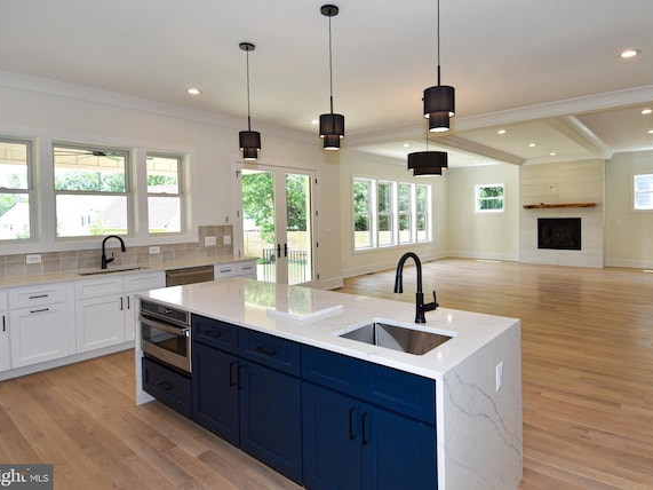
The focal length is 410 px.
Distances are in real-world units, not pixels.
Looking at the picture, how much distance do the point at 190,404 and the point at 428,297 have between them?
4587 mm

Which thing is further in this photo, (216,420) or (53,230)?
(53,230)

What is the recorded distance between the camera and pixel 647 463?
229cm

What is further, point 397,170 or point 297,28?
point 397,170

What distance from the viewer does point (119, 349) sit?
178 inches

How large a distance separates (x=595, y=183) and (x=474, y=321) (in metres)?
9.97

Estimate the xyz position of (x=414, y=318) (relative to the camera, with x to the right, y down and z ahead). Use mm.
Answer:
(473, 395, 2199)

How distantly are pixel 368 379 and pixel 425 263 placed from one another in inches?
402

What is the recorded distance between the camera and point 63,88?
174 inches

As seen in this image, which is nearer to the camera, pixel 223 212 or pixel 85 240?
pixel 85 240

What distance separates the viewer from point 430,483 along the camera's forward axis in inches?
60.3

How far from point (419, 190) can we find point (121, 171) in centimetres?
858

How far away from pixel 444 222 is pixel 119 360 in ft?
35.0

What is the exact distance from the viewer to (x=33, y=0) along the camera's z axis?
2813 mm

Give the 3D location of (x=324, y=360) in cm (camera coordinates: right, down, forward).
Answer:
(-1, 53, 190)

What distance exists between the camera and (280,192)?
677cm

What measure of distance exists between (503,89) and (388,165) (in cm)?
569

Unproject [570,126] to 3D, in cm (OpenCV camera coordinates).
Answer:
(386, -187, 642)

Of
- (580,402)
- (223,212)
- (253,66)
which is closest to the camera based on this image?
(580,402)

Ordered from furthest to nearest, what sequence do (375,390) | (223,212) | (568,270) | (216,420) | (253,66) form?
(568,270) → (223,212) → (253,66) → (216,420) → (375,390)

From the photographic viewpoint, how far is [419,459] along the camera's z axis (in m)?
1.56

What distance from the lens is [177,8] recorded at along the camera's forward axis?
9.56ft

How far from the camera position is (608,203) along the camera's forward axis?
33.6 feet
